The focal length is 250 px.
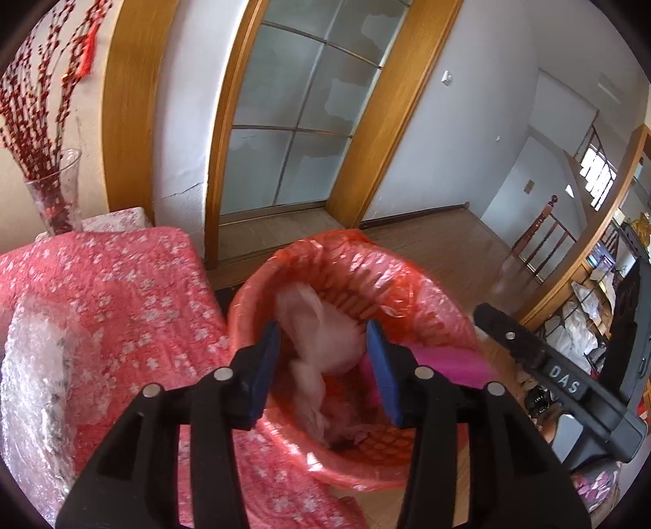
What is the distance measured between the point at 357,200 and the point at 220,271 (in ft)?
3.074

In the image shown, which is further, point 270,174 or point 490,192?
point 490,192

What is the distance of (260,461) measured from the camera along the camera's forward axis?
129mm

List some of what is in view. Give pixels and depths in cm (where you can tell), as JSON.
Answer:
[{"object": "pale crumpled plastic bag", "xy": [325, 349]}, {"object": "red plastic bag", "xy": [407, 280], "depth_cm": 33.1}, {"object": "pink floral cloth", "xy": [121, 293], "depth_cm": 17.0}]

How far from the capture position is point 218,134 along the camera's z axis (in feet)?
2.160

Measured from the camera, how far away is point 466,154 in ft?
6.642

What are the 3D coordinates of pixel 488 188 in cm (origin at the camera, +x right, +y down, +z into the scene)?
(285.0, -134.5, 348.8)

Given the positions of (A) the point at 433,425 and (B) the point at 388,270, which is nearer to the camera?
(A) the point at 433,425

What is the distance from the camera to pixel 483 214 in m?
4.029

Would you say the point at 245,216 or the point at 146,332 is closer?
the point at 146,332

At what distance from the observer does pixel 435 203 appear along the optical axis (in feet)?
7.791

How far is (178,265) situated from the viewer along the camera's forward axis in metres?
0.222

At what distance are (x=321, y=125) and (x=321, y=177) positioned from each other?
37.6 cm

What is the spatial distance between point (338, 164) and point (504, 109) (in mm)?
2252

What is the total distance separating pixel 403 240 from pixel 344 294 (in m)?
1.658

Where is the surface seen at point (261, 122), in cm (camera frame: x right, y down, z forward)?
(-29.8, -69.1, 103.5)

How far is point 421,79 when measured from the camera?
0.975 m

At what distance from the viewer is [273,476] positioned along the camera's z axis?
0.405 ft
